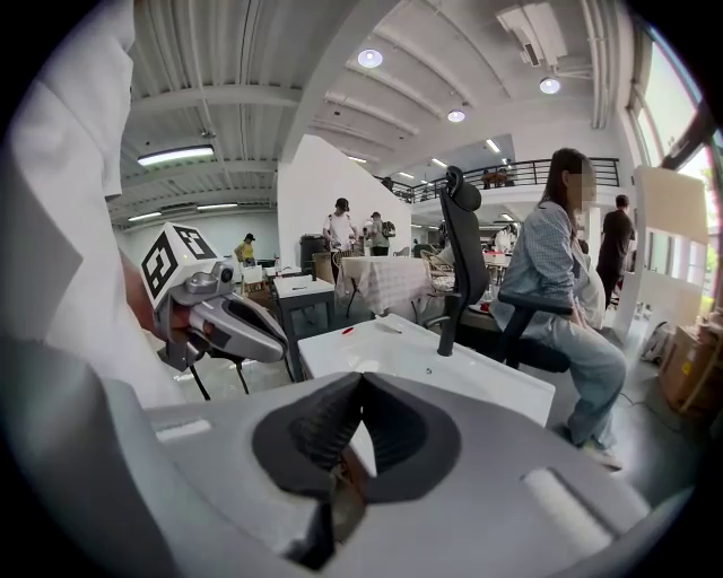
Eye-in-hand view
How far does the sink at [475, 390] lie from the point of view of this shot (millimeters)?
That's 313 mm.

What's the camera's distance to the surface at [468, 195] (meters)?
It's about 0.691 m away.

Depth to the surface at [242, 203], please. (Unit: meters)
That's 4.579 m.

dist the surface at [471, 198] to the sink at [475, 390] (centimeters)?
83.5 cm

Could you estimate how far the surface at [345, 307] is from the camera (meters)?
I'd say 2.171 m.

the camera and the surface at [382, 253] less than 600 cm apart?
Yes.

